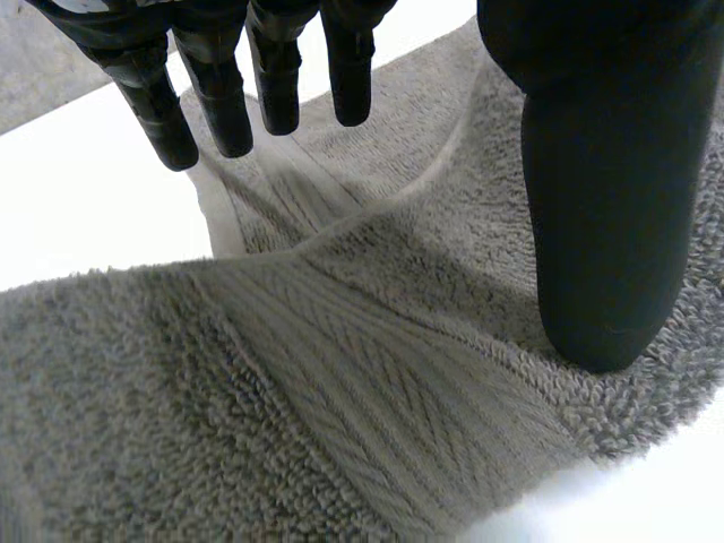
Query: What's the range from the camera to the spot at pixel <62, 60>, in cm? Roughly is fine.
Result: The spot at pixel <62, 60> sits about 53 cm away.
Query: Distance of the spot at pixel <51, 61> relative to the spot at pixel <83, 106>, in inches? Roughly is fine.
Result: ~3 in
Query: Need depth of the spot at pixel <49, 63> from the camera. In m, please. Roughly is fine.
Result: 0.52 m, roughly.
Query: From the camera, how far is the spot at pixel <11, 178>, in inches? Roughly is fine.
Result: Looks like 16 in.
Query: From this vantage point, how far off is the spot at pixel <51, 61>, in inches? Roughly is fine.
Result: Roughly 21 in from the viewpoint.
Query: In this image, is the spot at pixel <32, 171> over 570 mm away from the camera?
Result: no
